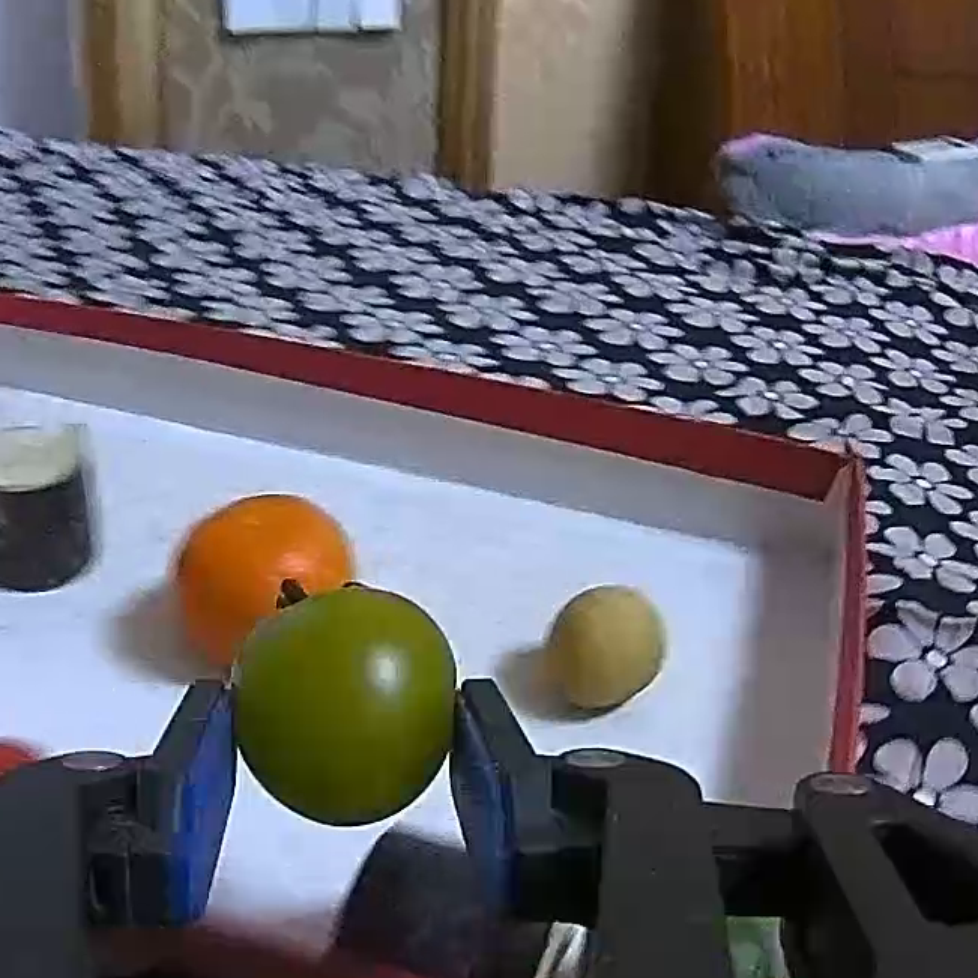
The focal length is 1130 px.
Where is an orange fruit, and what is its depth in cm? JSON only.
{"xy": [247, 547], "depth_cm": 25.5}
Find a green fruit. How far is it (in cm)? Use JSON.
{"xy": [347, 682], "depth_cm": 13.3}
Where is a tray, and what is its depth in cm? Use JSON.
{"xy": [489, 499], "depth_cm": 32.5}
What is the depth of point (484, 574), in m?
0.29
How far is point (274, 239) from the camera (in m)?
0.56
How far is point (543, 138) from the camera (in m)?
1.20
